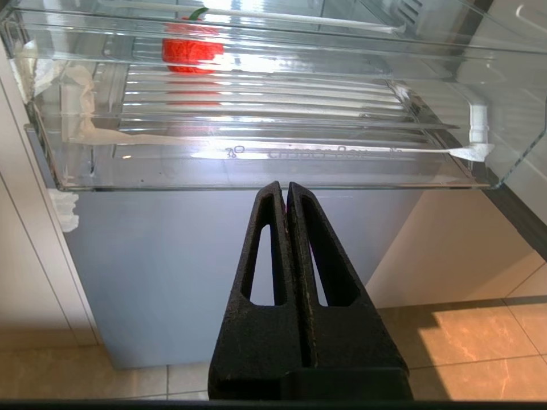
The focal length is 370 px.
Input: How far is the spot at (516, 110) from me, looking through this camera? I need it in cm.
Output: 38.3 cm.
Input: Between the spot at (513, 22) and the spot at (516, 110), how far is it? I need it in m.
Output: 0.089 m.
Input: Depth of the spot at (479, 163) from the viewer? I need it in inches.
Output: 17.0 in.
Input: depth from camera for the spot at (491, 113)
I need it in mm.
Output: 407 mm.
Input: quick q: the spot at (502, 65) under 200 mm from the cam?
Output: No.
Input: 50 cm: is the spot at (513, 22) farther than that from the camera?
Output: No.
